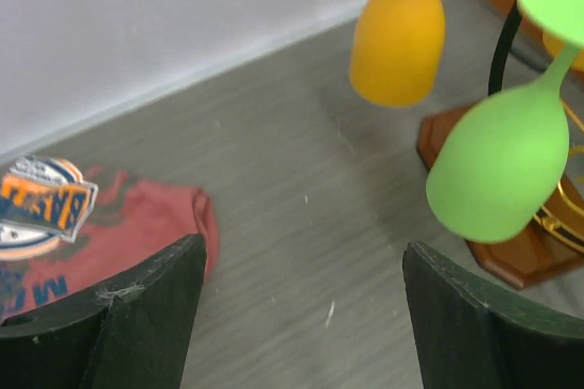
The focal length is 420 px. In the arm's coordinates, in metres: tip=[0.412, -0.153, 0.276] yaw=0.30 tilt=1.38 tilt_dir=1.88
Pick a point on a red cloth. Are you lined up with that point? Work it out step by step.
Red cloth: at (160, 219)
Going straight down, the gripper lands at: (309, 353)
Error right in the picture ≈ -0.146 m
Error up in the picture ≈ 0.118 m
Picture right, in the arm's axes = (cos(yaw), sin(yaw)) = (cos(0.30), sin(0.30)) = (0.955, 0.296)
Picture up, in the arm's axes = (-sin(yaw), cos(yaw)) = (-0.296, 0.955)
Move = error right · picture right + error up · picture up = -0.146 · (0.955, 0.296) + 0.118 · (-0.296, 0.955) = (-0.174, 0.069) m
New position = tip + move = (0.412, -0.153) + (-0.174, 0.069) = (0.238, -0.084) m
Distance to move = √((-0.174)² + 0.069²) = 0.187 m
Lined up (within 0.02 m)? 0.187 ≥ 0.02, so no
